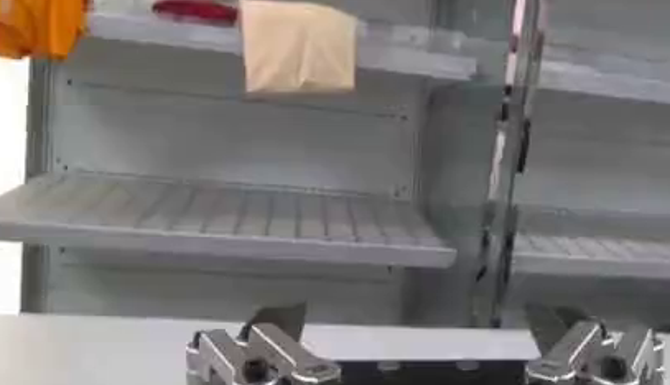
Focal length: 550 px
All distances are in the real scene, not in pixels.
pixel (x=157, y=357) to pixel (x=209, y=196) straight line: 0.8 m
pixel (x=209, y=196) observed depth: 1.3 m
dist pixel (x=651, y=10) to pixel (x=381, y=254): 1.0 m
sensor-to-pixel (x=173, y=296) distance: 1.4 m
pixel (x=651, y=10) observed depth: 1.4 m
